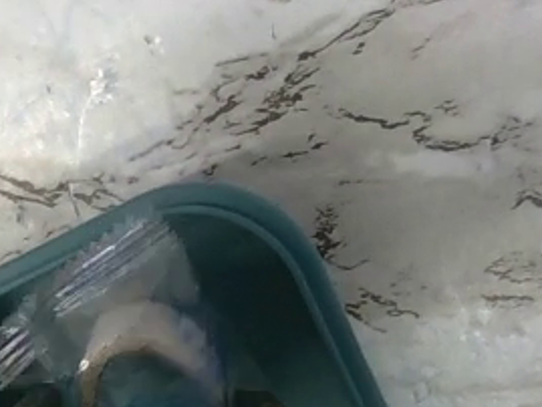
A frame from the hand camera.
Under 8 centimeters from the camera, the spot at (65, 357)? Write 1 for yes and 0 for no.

0

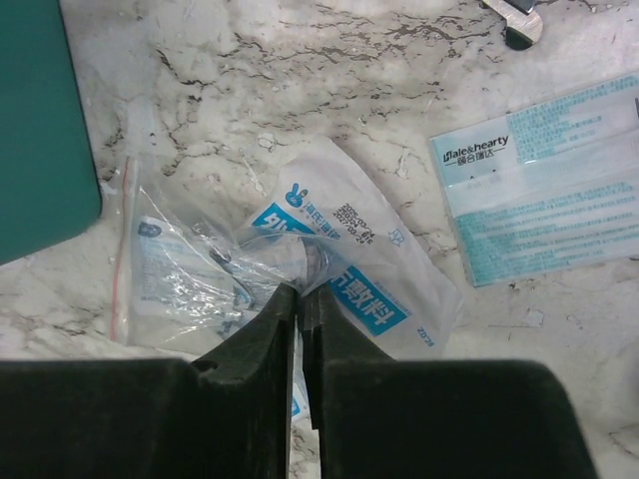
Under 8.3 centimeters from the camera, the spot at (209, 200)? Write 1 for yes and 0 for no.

0

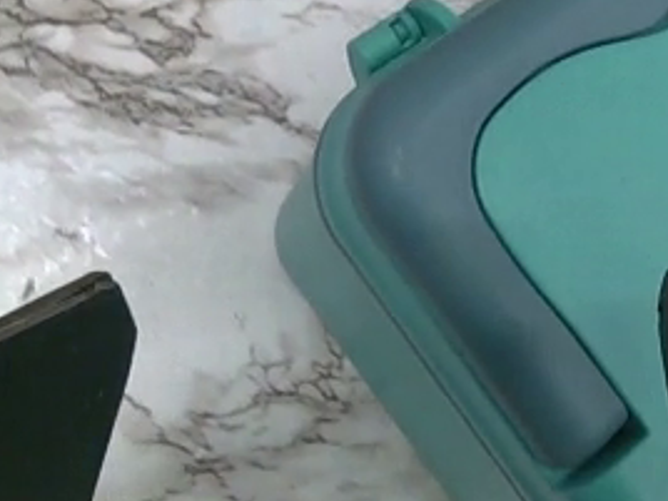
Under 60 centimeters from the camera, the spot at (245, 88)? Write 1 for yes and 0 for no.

1

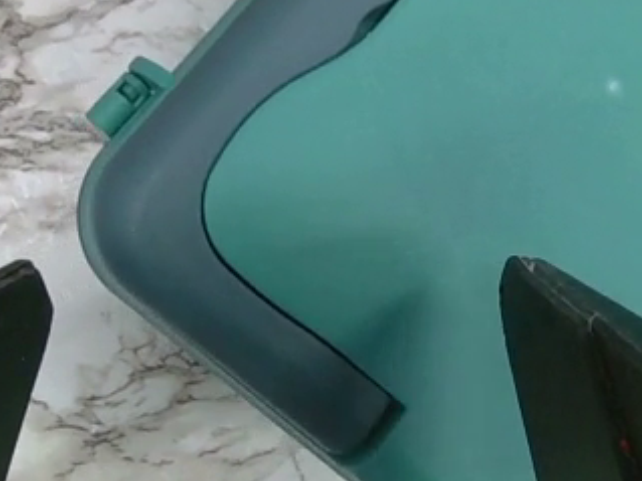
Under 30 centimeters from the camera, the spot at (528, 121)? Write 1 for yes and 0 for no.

1

